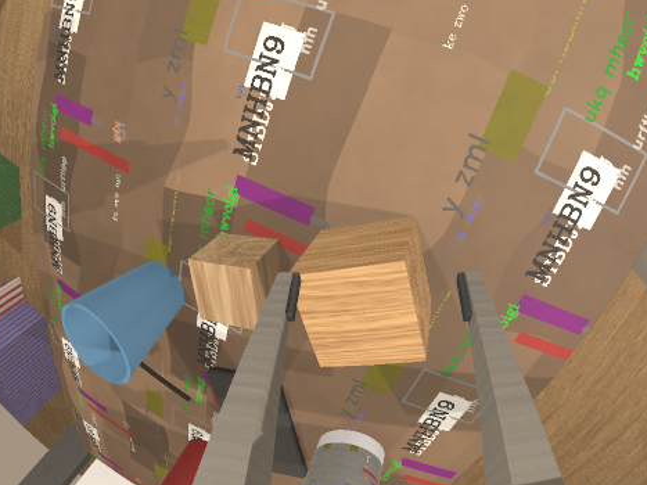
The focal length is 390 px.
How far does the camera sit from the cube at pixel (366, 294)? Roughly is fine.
about 0.19 m
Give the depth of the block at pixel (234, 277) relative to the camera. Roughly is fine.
about 0.23 m
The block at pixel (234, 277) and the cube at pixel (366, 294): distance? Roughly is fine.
about 0.08 m
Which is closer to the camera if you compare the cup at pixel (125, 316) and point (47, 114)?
the cup at pixel (125, 316)
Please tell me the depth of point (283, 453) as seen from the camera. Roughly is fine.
about 0.35 m
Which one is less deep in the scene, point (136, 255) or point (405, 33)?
point (405, 33)
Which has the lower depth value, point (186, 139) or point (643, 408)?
point (186, 139)
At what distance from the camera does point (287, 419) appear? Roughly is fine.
about 0.33 m
